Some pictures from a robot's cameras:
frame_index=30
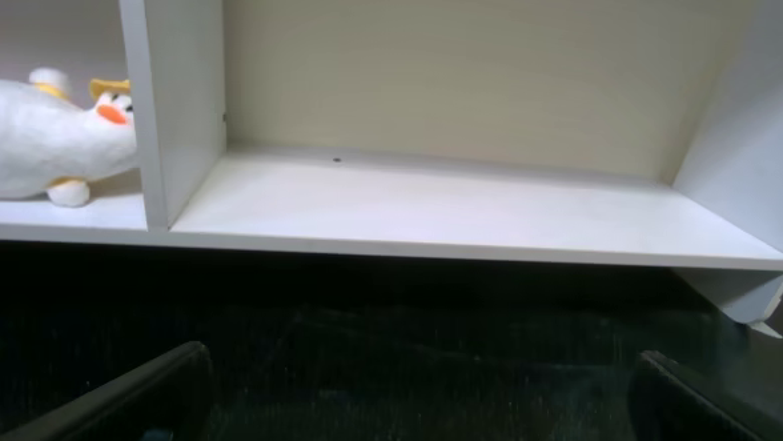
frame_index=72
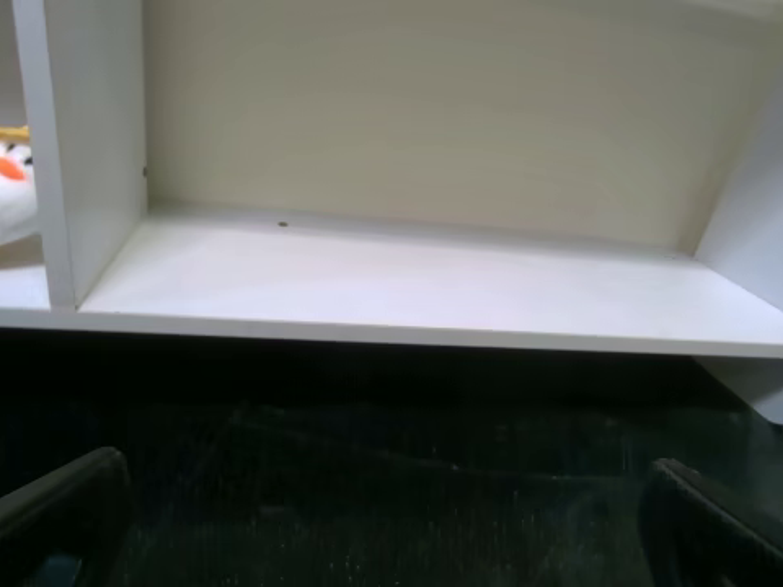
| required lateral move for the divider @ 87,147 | Left. |
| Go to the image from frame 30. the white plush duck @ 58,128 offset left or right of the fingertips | 25 cm to the left. |
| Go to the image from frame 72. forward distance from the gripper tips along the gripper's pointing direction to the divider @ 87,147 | 22 cm. |
